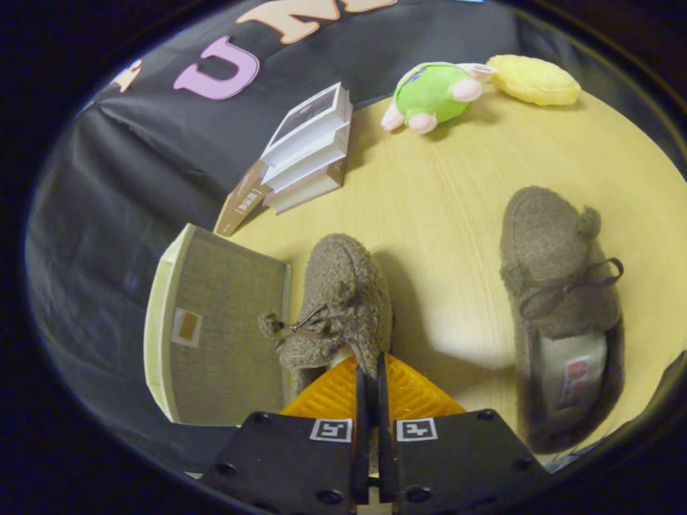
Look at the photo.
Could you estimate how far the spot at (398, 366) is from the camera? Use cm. 11.9
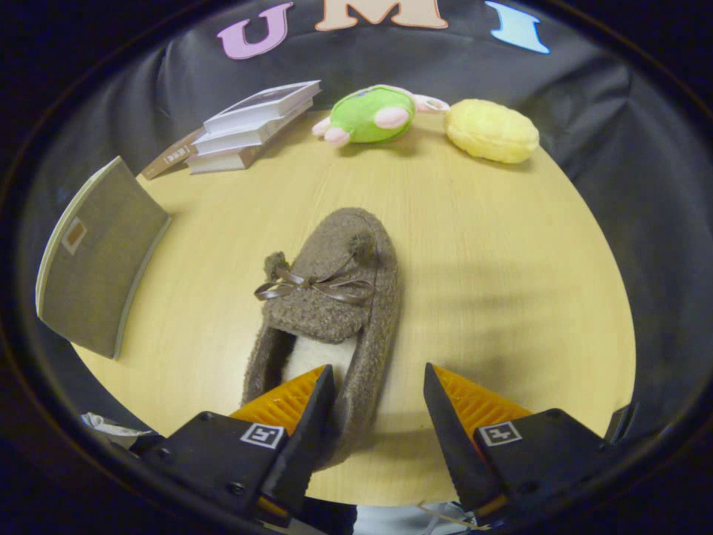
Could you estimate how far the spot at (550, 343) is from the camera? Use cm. 17.7
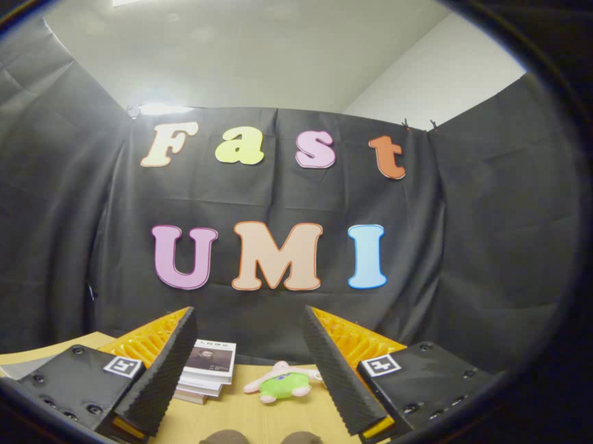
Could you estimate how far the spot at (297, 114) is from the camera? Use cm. 121.1
